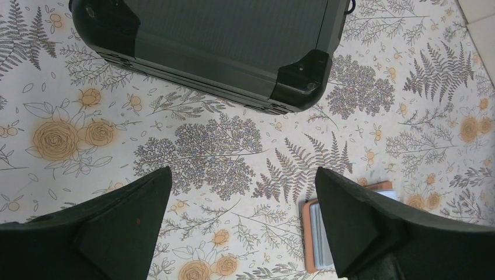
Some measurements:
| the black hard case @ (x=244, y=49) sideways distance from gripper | Left by 1 mm. |
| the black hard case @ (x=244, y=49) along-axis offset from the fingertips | 104 mm. |
